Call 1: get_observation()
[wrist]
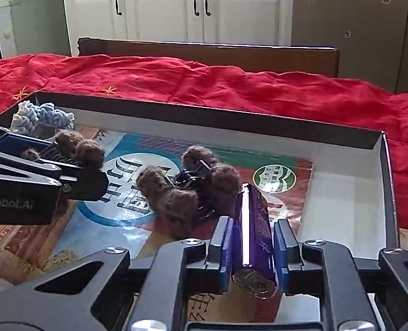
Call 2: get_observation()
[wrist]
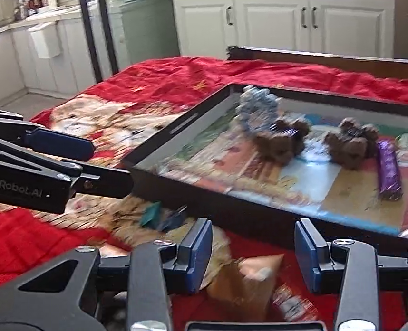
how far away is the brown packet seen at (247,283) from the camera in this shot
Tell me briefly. It's roughly 20.2 cm from the lens.
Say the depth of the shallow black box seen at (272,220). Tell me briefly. Looks like 25.6 cm.
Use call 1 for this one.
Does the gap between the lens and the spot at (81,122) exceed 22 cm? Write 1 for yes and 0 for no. 1
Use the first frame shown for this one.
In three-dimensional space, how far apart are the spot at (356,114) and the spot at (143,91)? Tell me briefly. Looks like 22.4 cm.
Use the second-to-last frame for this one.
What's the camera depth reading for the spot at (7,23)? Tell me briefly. It's 171.5 cm away.
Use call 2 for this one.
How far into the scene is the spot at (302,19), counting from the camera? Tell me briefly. 164.7 cm or so.
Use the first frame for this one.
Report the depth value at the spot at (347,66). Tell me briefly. Somewhere near 110.9 cm.
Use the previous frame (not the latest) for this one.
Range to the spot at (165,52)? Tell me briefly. The spot at (165,52) sits about 56.6 cm away.
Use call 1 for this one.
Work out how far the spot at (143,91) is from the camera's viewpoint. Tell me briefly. Somewhere near 37.8 cm.
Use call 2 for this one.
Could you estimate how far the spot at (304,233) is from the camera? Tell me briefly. Maybe 11.2 cm.
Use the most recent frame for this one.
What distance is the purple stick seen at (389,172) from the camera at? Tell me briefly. 29.1 cm or so.
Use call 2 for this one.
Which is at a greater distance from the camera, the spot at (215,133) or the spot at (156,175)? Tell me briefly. the spot at (215,133)
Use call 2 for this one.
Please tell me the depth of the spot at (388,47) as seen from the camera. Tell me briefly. Looks like 145.6 cm.
